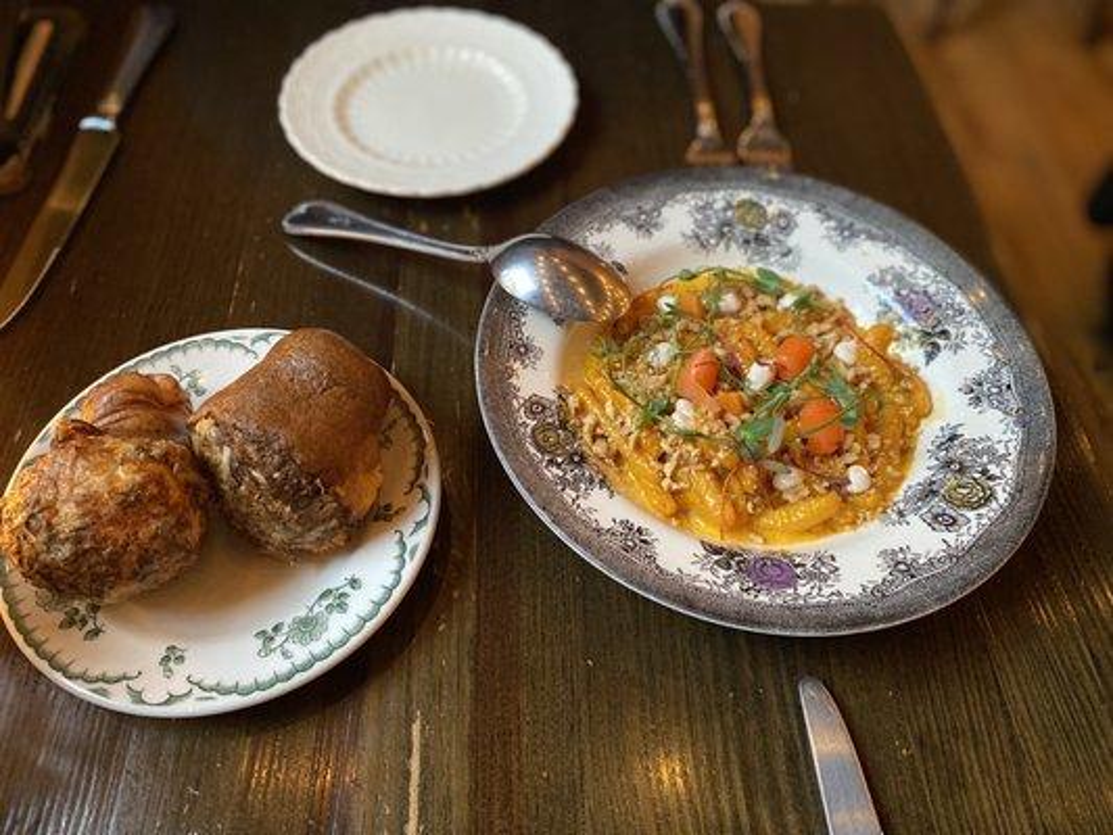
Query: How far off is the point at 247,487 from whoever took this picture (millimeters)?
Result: About 547 millimeters from the camera.
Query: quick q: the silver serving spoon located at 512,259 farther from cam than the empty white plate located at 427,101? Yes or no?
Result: no
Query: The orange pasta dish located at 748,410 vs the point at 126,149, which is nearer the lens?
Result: the orange pasta dish located at 748,410
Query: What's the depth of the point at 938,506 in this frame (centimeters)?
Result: The depth is 59.6 centimeters.
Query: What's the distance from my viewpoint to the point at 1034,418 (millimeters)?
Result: 612 millimeters from the camera.
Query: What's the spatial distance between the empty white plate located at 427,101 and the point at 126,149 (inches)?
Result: I get 6.7 inches.
